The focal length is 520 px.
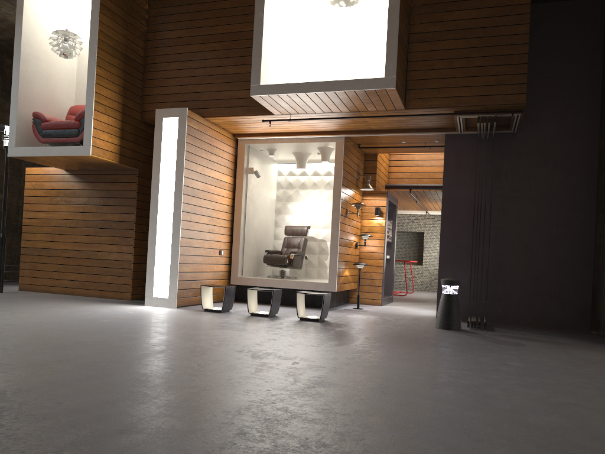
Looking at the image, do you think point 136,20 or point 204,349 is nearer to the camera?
point 204,349

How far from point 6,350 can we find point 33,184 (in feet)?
20.8

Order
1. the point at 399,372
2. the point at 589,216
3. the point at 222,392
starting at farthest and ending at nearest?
the point at 589,216 > the point at 399,372 > the point at 222,392

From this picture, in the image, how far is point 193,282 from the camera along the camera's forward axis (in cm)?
846

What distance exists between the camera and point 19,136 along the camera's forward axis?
27.2 feet

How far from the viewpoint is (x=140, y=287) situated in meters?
9.06

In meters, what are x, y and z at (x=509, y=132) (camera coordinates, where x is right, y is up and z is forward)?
(3.30, 1.92, 8.33)

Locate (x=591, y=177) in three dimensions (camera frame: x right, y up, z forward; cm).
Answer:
(439, 115, 794)

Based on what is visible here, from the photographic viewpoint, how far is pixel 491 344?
5904mm

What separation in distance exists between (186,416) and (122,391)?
2.10 ft

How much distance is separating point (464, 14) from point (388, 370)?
5.46 meters

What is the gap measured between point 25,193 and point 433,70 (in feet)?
24.4

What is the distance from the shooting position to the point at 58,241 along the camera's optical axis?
9360 millimetres

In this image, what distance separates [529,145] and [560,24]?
1911 millimetres

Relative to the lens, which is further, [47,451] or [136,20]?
[136,20]

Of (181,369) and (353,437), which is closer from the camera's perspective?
(353,437)

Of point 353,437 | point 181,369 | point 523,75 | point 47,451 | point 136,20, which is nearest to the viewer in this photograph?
point 47,451

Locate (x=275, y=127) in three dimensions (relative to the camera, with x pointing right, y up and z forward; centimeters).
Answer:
(-46, 213, 888)

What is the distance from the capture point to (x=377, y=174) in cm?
1070

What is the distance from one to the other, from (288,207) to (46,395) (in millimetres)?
8419

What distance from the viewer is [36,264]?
9.50m

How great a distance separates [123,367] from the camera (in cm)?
378

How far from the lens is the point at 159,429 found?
2.50 m
